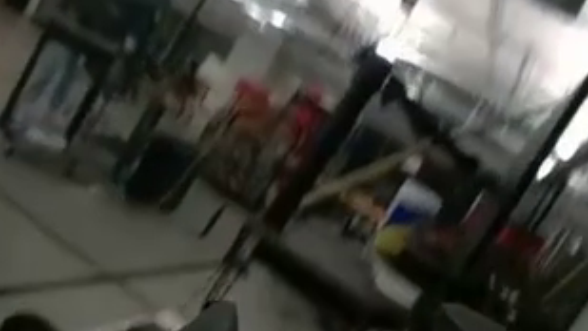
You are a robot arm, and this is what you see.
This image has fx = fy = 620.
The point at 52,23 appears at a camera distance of 4.1 m.
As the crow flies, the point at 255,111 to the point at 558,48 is 2.0 m.
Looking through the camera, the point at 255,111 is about 4.5 m away.
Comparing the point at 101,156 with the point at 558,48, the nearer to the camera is the point at 558,48.
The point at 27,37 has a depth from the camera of 4.3 m.
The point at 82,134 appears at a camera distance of 4.4 m.
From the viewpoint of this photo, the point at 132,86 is 4.4 m away.
